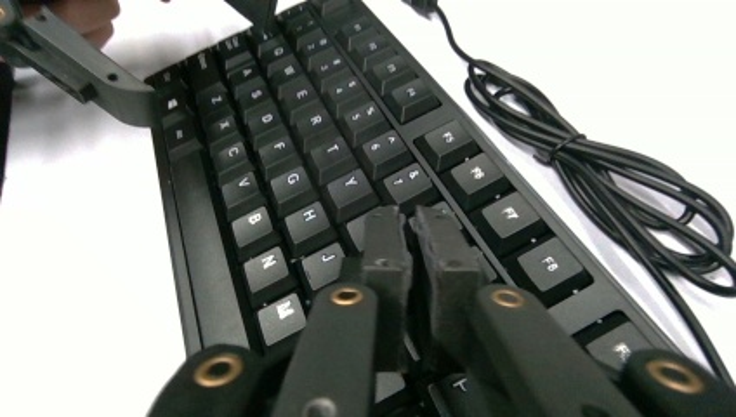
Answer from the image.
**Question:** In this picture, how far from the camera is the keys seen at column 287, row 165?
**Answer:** about 15.1cm

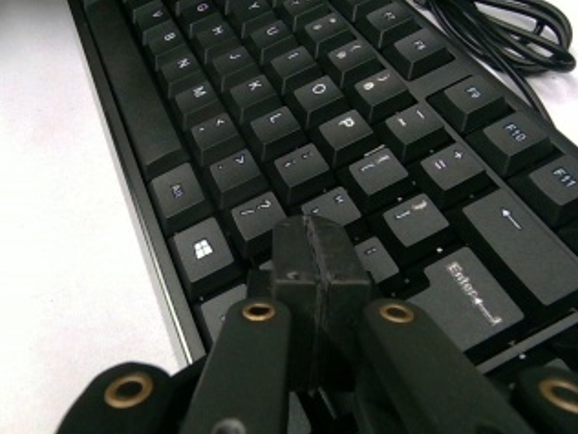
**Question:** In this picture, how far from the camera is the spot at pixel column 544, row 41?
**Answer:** about 15.7cm

